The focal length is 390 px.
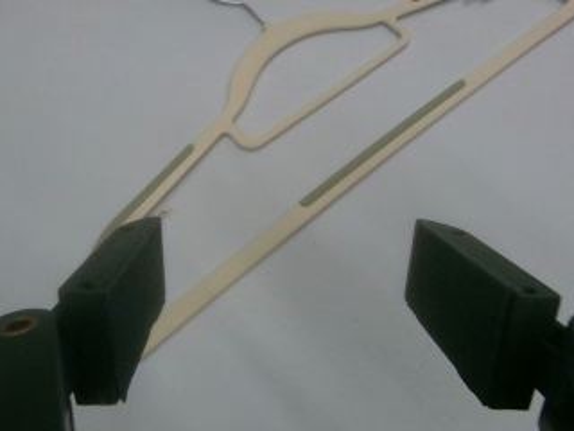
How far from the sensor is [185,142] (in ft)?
0.801

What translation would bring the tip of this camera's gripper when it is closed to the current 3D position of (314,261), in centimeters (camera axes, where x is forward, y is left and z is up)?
(11.2, -1.7, -2.0)

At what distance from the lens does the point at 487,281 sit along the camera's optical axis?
7.5 centimetres

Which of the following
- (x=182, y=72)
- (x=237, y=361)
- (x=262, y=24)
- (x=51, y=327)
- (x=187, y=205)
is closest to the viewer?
(x=51, y=327)

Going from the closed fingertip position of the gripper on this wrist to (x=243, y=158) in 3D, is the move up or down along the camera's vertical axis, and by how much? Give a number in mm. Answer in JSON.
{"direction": "up", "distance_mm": 42}

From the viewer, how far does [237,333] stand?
0.206m

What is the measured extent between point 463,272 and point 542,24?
31.8cm

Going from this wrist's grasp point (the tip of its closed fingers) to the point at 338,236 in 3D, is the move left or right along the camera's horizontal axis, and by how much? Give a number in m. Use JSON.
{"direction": "right", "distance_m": 0.031}

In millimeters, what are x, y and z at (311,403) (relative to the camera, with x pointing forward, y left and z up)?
(198, -12, -95)

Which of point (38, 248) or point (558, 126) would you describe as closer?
point (38, 248)

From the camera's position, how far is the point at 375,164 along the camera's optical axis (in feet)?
0.825

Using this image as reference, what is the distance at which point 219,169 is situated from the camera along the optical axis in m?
0.240

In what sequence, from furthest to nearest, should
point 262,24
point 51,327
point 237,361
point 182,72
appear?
1. point 262,24
2. point 182,72
3. point 237,361
4. point 51,327

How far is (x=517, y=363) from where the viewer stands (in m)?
0.071

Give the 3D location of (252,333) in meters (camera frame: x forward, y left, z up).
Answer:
(0.207, 0.019, -0.063)

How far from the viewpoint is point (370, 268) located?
0.227m

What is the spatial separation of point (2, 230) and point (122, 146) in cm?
8.5

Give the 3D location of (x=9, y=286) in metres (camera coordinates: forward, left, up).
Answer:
(0.201, 0.153, -0.039)

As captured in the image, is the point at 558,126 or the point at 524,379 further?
the point at 558,126

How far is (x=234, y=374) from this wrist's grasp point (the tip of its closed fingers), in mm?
117

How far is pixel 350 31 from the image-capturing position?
0.291 metres

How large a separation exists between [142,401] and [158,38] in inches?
9.33

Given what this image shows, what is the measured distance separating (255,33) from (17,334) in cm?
27.2

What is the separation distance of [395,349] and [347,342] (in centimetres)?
2.6

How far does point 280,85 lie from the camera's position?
10.54 inches

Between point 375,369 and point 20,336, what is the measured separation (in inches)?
7.23
